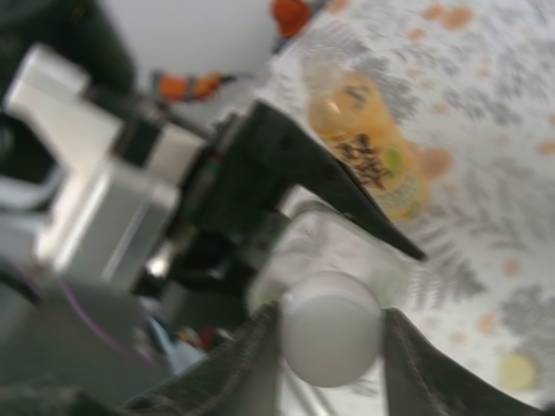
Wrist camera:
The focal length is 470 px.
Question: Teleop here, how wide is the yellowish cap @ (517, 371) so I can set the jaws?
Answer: Something like 0.031 m.

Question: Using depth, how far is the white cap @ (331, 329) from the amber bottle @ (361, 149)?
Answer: About 0.279 m.

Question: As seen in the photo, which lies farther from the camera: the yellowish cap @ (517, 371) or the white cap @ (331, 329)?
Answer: I think the yellowish cap.

